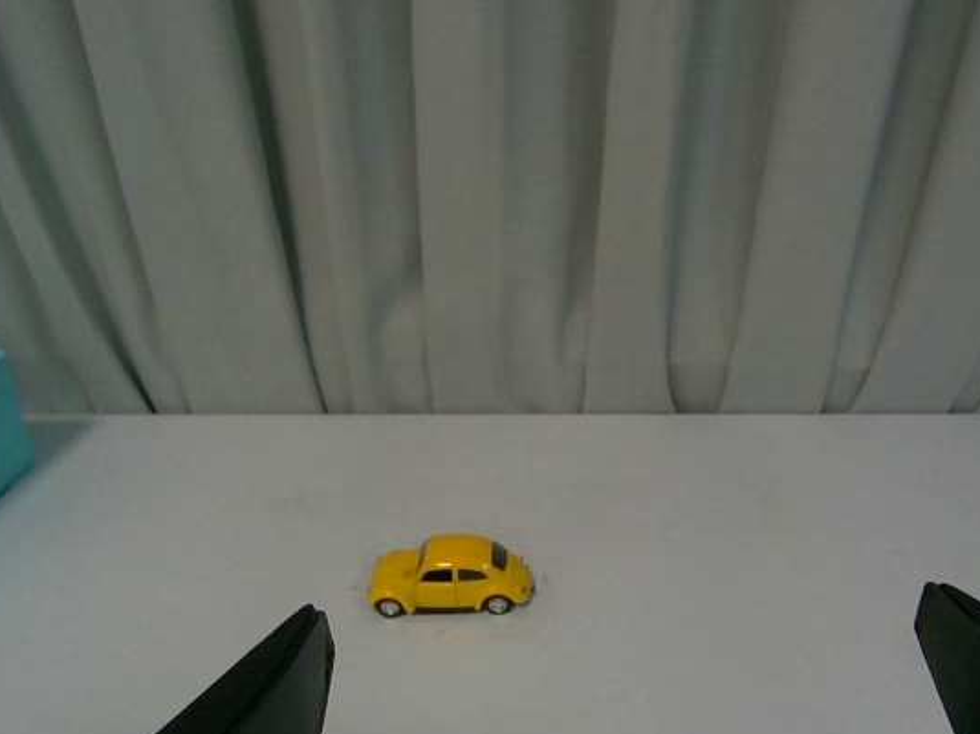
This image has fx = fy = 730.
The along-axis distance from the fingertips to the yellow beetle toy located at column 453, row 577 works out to 26 cm.
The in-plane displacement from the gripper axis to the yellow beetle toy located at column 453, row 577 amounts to 6 cm left and 21 cm down.
